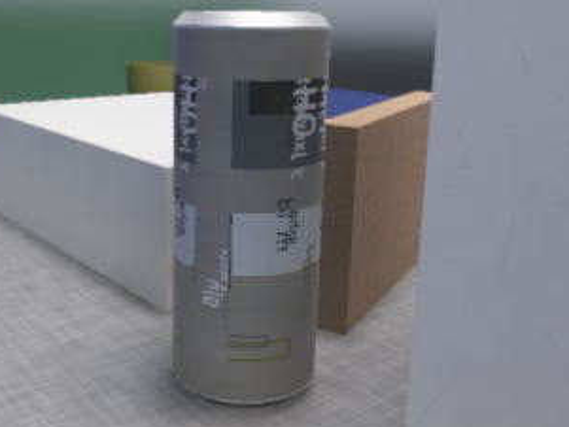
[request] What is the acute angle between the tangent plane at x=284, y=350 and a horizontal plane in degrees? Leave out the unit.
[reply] 90
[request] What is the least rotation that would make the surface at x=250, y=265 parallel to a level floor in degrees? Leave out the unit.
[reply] 90
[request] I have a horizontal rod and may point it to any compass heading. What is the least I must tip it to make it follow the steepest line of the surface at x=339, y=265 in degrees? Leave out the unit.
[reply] 89
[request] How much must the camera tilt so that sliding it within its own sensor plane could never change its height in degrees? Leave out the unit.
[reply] 74
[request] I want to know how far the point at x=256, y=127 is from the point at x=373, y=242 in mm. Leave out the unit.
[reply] 122
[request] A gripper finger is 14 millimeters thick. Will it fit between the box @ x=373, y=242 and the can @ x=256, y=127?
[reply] yes
